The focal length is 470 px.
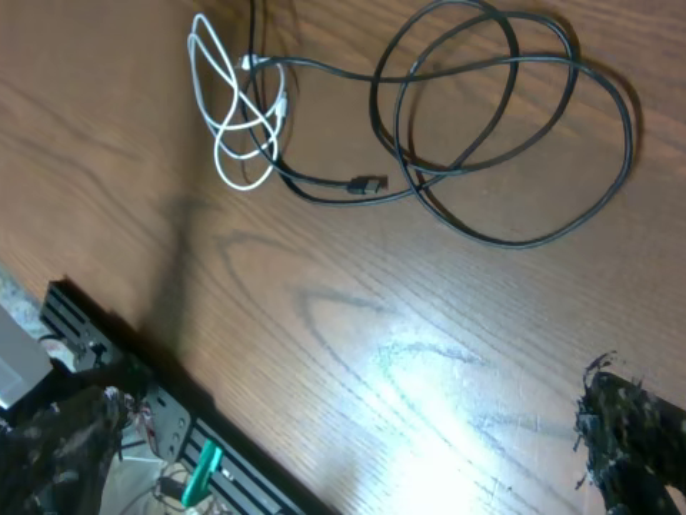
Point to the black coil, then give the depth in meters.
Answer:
[499,122], 0.356 meters

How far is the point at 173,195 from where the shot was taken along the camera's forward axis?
20.66 inches

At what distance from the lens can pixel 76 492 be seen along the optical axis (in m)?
0.083

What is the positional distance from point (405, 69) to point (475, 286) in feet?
0.627

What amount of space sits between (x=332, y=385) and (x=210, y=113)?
0.311 meters

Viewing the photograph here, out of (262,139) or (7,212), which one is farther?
(7,212)

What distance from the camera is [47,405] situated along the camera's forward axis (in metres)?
0.397

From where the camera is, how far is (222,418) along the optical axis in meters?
0.496

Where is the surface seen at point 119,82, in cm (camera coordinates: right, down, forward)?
(-27.8, -21.7, 56.7)

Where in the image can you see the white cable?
(235,122)

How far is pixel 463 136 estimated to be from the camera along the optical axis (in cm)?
37.0

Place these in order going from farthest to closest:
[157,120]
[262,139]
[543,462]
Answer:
[157,120] → [262,139] → [543,462]

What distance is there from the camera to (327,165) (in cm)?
42.9

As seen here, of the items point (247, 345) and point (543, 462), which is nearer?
point (543, 462)

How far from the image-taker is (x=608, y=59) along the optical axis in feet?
1.054

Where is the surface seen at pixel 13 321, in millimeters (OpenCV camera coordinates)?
(-271, 52, 375)

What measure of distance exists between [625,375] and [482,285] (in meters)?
0.113

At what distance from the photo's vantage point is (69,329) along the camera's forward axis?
583mm

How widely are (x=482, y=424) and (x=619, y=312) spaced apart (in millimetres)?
132
